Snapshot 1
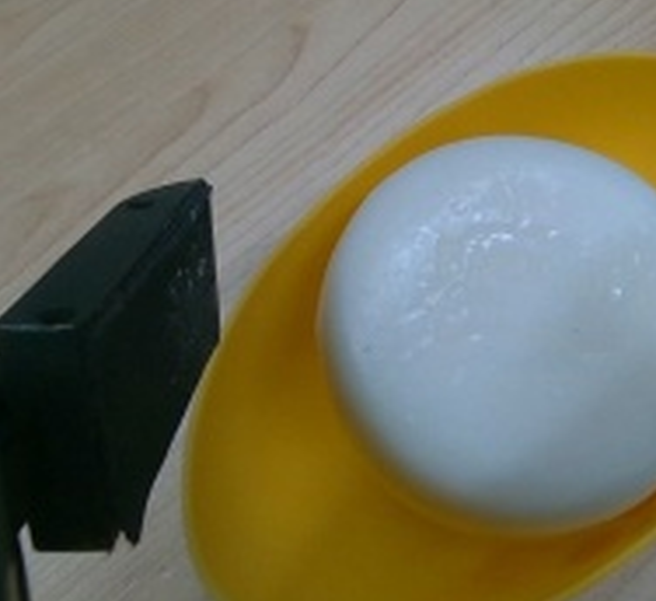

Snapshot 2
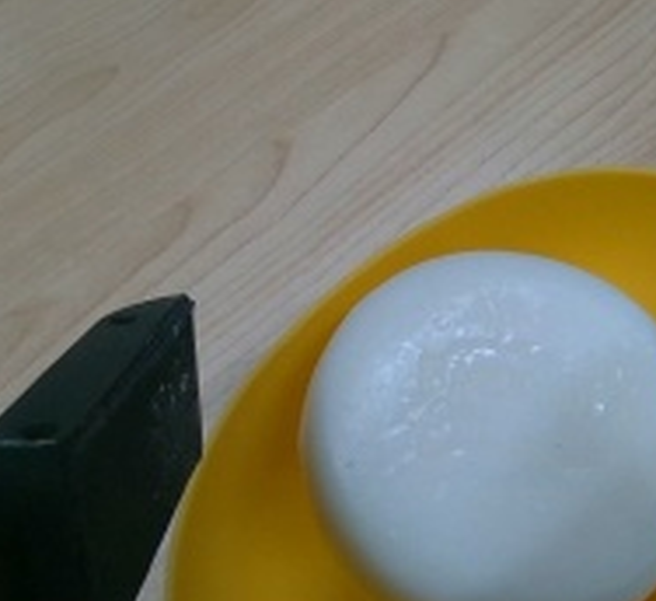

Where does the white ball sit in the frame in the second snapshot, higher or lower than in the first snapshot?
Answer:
lower
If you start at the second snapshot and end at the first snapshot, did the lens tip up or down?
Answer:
down
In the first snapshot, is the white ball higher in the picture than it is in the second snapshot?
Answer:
yes
